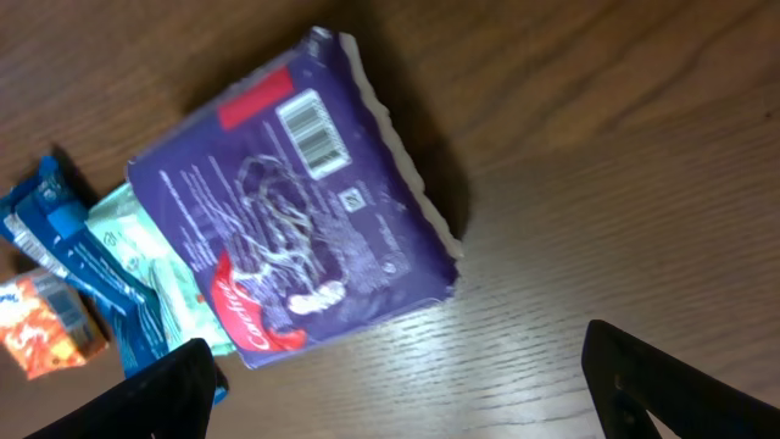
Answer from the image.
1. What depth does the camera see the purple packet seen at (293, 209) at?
about 17.3 centimeters
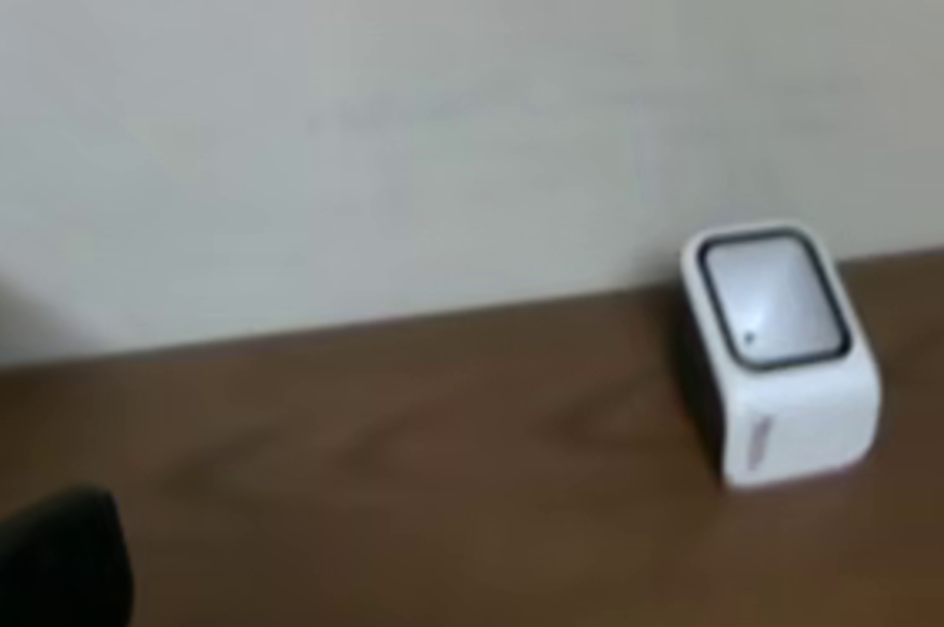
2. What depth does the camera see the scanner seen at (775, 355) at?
about 57.1 centimeters
